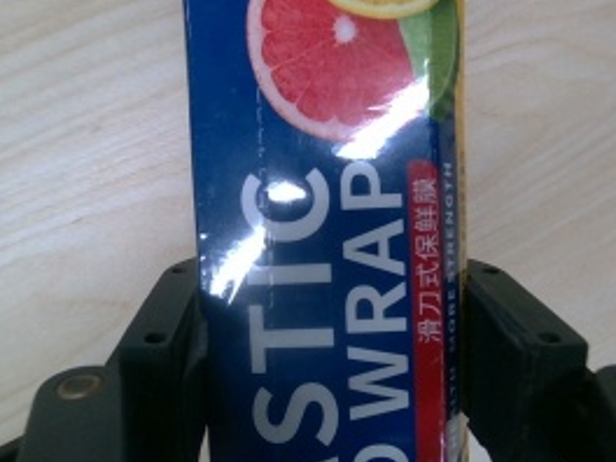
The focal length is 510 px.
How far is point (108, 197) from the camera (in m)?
0.146
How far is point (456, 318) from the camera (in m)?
0.085
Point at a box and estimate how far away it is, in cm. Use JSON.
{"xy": [325, 59], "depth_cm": 8.1}
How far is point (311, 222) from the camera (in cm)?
8.3
